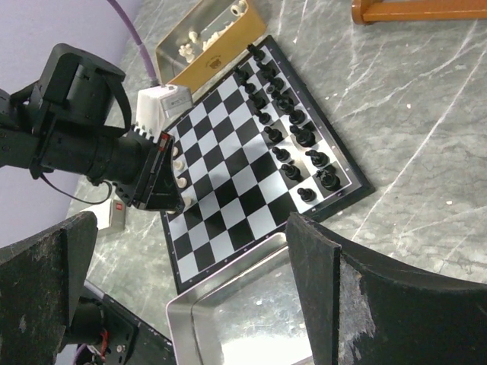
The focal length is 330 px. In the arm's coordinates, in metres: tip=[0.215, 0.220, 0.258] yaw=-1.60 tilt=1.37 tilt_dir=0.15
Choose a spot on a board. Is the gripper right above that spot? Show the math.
Board: at (243, 193)
Spot straight below the gripper: (364, 280)
Gap right in the image ≈ -0.124 m
Gap up in the image ≈ 0.118 m
Image right, in the arm's axes = (cos(yaw), sin(yaw)) = (cos(-1.60), sin(-1.60)) = (-0.029, -1.000)
Image up, in the arm's axes = (-sin(yaw), cos(yaw)) = (1.000, -0.029)
Move = gap right × image right + gap up × image up = -0.124 × (-0.029, -1.000) + 0.118 × (1.000, -0.029) = (0.122, 0.121) m
Goal = tip + move = (0.215, 0.220) + (0.122, 0.121) = (0.337, 0.341) m
Length of the move = √(0.122² + 0.121²) = 0.172 m
Lined up (within 0.02 m)? 0.172 ≥ 0.02, so no
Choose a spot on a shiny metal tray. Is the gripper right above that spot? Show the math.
Shiny metal tray: at (236, 319)
Spot straight below the gripper: (364, 280)
Gap right in the image ≈ -0.153 m
Gap up in the image ≈ -0.031 m
Image right, in the arm's axes = (cos(yaw), sin(yaw)) = (cos(-1.60), sin(-1.60)) = (-0.029, -1.000)
Image up, in the arm's axes = (-sin(yaw), cos(yaw)) = (1.000, -0.029)
Move = gap right × image right + gap up × image up = -0.153 × (-0.029, -1.000) + (-0.031) × (1.000, -0.029) = (-0.027, 0.154) m
Goal = tip + move = (0.215, 0.220) + (-0.027, 0.154) = (0.188, 0.374) m
Length of the move = √((-0.027)² + 0.154²) = 0.156 m
Lined up (within 0.02 m)? 0.156 ≥ 0.02, so no
